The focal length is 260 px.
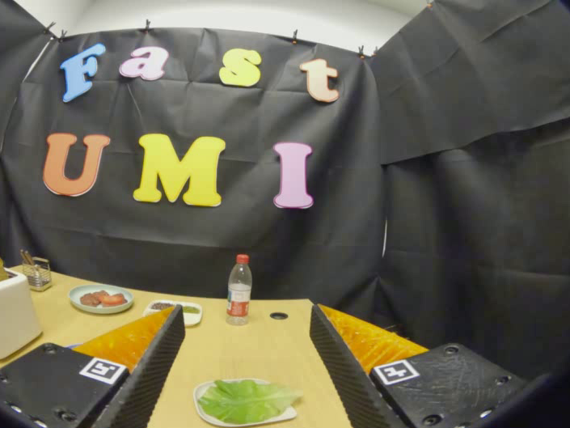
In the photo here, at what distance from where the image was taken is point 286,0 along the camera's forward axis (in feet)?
3.589

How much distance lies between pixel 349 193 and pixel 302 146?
0.994ft

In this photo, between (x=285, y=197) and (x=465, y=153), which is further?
(x=285, y=197)

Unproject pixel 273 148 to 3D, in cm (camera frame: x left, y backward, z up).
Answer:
(4.4, -103.9, 30.7)

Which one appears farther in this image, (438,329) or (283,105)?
(283,105)

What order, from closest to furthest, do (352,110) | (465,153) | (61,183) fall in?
(465,153), (61,183), (352,110)

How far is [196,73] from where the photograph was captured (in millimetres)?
945

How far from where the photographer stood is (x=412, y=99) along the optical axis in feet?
2.892

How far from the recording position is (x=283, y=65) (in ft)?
3.431

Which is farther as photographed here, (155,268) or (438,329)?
(155,268)

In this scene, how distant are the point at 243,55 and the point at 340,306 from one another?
4.558 ft

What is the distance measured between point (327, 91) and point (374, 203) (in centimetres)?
62.1

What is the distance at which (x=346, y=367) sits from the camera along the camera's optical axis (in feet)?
0.299

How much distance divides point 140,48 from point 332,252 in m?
1.421

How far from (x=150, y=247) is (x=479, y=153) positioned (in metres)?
1.214

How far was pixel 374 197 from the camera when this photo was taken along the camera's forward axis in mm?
1074

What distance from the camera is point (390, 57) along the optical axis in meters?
0.970

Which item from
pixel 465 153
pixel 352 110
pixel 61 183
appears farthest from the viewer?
pixel 352 110

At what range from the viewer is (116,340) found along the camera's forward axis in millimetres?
87

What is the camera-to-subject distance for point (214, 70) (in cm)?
96.4

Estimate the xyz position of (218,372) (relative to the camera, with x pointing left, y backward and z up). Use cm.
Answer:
(11.3, -39.3, -35.1)

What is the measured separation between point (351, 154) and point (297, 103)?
349 mm

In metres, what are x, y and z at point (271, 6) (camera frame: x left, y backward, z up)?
(0.038, -1.063, 1.406)
